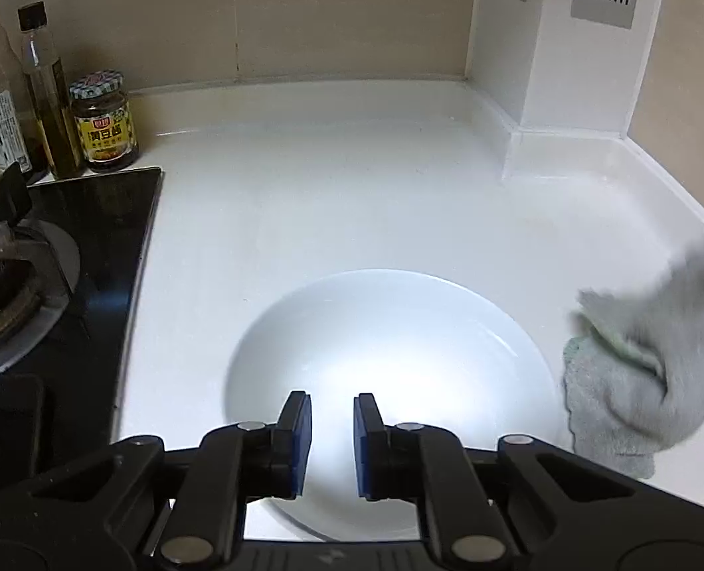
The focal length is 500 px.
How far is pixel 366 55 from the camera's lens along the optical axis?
22.80 inches

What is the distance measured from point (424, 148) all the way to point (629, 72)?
0.855 feet

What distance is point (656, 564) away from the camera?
4.9 centimetres

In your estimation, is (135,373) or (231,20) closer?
(135,373)

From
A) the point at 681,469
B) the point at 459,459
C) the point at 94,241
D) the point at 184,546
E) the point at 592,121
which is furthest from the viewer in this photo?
the point at 592,121

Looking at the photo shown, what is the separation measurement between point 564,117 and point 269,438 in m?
0.52

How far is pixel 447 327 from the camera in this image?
29.3cm

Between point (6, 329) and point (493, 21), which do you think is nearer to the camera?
point (6, 329)

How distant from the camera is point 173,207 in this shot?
16.64 inches

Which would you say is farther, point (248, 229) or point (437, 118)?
point (437, 118)

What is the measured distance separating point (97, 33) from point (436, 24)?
0.42m

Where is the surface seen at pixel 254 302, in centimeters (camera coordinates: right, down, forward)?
(-7.0, 1.2, 34.8)

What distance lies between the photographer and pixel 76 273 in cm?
35.3

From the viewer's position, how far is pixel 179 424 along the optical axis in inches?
10.78

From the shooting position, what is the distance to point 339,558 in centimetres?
5.9

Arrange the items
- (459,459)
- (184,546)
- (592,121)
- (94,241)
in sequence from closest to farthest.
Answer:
(184,546) → (459,459) → (94,241) → (592,121)

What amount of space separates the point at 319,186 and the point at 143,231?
16.3cm

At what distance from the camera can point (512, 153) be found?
0.50 meters

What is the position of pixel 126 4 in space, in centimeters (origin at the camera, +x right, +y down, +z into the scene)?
(-26.4, -33.6, 47.2)

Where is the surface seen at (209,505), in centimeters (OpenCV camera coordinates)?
(-2.3, 3.5, 7.1)

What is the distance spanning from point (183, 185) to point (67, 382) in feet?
0.76

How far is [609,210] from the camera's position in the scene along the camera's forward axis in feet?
1.50
